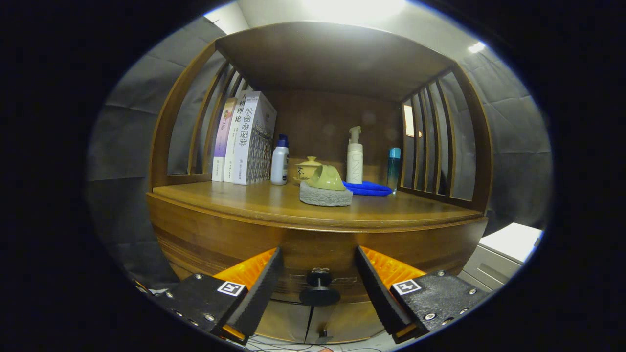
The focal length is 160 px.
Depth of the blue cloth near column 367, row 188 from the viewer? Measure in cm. The depth is 33.4 centimeters.
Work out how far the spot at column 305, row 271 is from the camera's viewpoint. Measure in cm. I'd say 14.2 centimeters.
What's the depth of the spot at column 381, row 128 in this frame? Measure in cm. That's 48.5 centimeters.
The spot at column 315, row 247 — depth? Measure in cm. The camera is 14.2 centimeters from the spot at column 315, row 247.
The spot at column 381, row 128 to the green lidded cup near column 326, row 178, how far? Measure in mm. Roughly 388 millimeters.
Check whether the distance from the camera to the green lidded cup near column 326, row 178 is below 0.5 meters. yes
